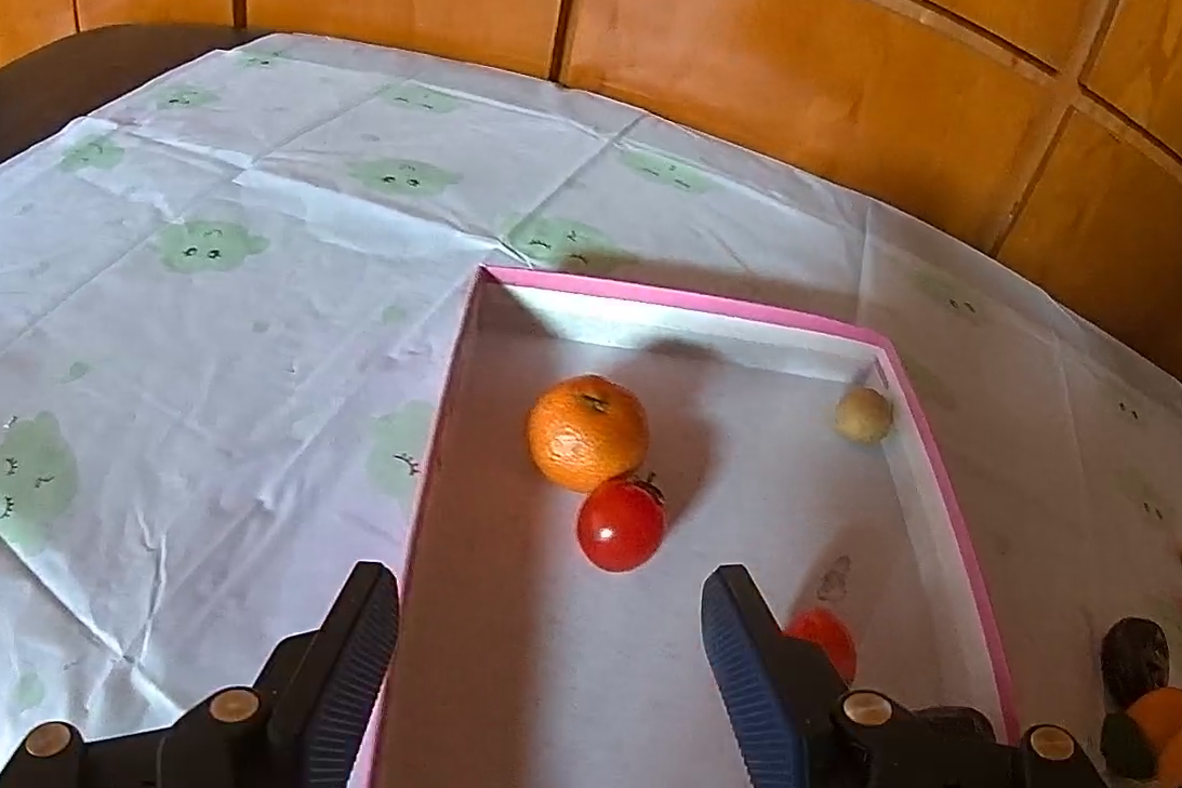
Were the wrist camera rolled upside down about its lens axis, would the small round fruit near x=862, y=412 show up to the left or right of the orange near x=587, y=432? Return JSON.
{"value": "left"}
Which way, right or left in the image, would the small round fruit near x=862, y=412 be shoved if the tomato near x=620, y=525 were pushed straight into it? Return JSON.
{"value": "right"}
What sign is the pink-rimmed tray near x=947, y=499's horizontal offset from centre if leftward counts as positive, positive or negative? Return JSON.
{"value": "negative"}
